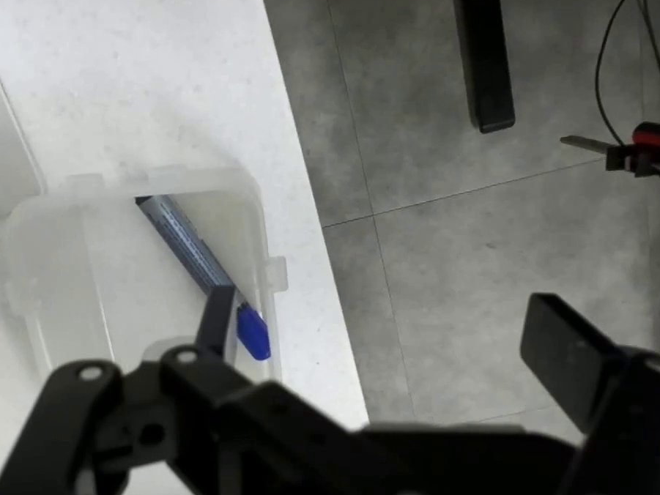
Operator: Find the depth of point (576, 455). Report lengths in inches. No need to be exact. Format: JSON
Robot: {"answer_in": 3}
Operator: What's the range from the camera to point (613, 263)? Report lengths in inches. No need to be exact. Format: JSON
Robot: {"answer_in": 52}
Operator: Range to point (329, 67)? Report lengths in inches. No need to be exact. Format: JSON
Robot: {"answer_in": 45}
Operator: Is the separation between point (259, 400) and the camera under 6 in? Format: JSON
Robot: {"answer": true}
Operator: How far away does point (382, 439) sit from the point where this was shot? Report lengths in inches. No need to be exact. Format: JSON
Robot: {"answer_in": 4}
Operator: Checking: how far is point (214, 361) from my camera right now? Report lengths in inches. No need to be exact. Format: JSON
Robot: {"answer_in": 4}
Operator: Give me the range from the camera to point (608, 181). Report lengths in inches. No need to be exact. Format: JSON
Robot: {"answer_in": 50}
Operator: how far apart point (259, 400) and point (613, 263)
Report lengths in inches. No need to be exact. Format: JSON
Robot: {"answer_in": 55}
